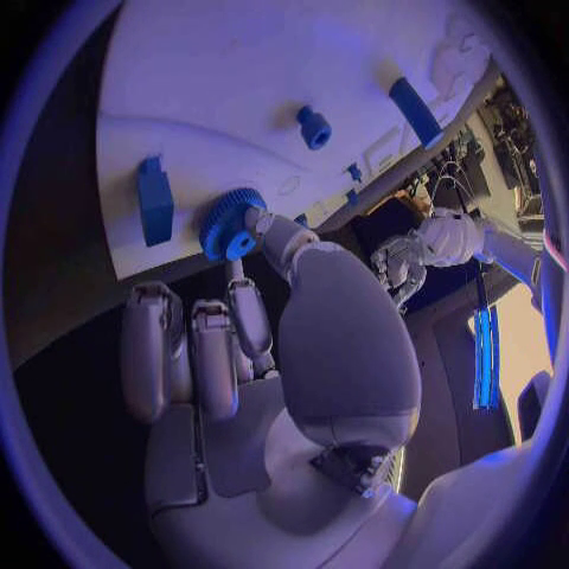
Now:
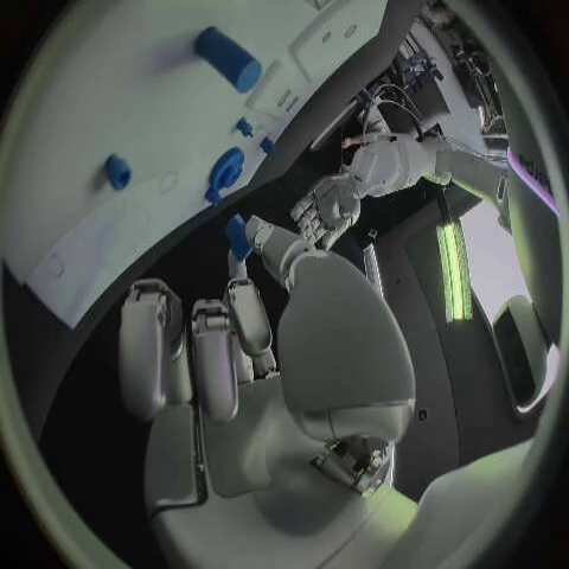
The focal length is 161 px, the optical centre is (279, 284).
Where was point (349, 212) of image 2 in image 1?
[416, 278]
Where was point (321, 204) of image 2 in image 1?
[389, 262]
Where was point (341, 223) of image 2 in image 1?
[409, 287]
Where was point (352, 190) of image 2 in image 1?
[420, 256]
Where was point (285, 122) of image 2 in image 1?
[370, 180]
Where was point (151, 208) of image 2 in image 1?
[270, 200]
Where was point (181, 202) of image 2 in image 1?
[285, 213]
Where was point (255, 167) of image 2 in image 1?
[332, 213]
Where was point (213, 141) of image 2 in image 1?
[335, 171]
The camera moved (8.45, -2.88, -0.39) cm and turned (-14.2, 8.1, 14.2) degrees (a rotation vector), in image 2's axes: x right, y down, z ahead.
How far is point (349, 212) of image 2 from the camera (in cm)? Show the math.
Match in image 1: (416, 278)
Lens distortion: too large to triangulate
Depth by eye ≈ 26.1 cm
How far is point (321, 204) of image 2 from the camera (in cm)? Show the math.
Match in image 1: (389, 262)
Lens distortion: too large to triangulate
Depth by eye ≈ 28.2 cm
